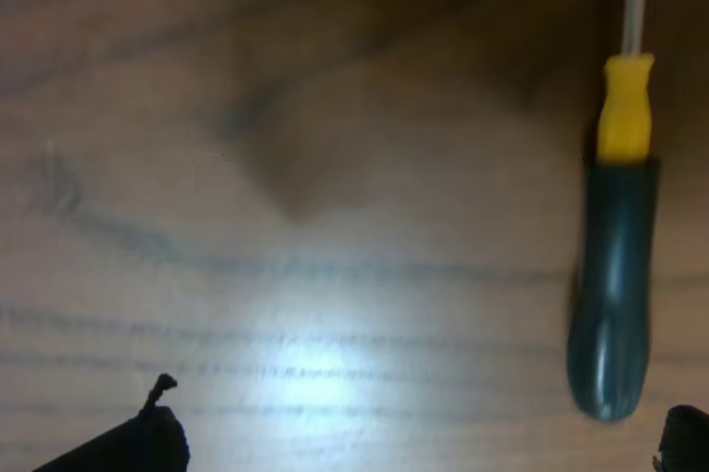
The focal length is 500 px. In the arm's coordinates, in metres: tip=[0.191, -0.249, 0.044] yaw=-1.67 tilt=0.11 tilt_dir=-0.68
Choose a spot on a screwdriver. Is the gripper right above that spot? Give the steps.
Screwdriver: at (608, 345)
Spot straight below the gripper: (407, 321)
Gap right in the image ≈ 0.054 m
Gap up in the image ≈ 0.000 m
Image right, in the arm's axes = (cos(yaw), sin(yaw)) = (cos(-1.67), sin(-1.67)) = (-0.099, -0.995)
Image up, in the arm's axes = (-sin(yaw), cos(yaw)) = (0.995, -0.099)
Move = gap right · image right + gap up · image up = 0.054 · (-0.099, -0.995) + 0.000 · (0.995, -0.099) = (-0.005, -0.054) m
Target = tip + move = (0.191, -0.249) + (-0.005, -0.054) = (0.186, -0.303) m
Distance to move = √((-0.005)² + (-0.054)²) = 0.054 m
Lined up (within 0.02 m)? 0.054 ≥ 0.02, so no
